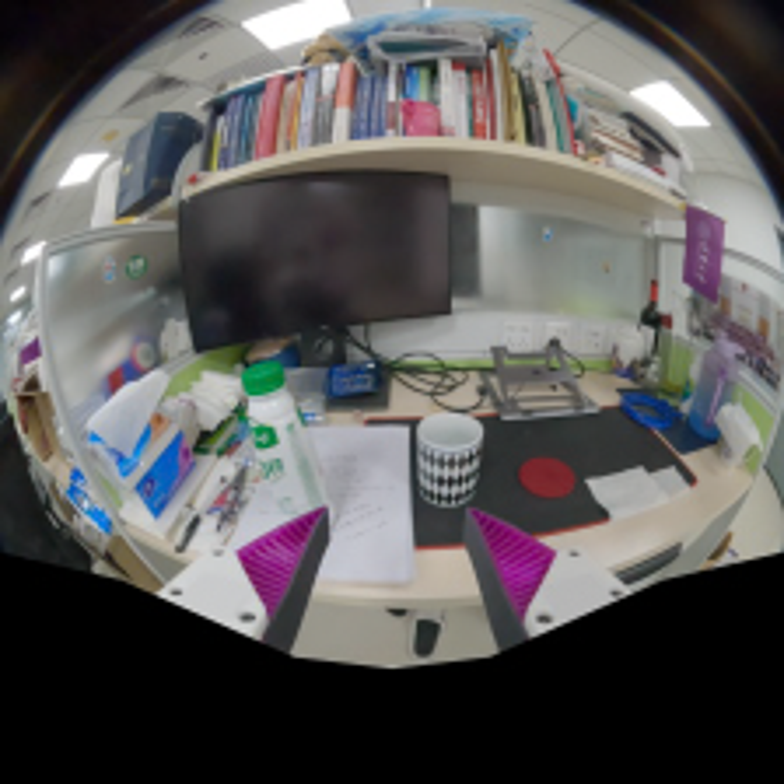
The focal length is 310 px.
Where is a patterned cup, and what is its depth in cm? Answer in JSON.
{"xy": [449, 460], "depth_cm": 33.0}
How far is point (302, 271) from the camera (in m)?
0.538
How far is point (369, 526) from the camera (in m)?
0.327
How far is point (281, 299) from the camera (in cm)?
54.9
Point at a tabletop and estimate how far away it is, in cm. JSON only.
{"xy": [491, 558], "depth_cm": 9.6}
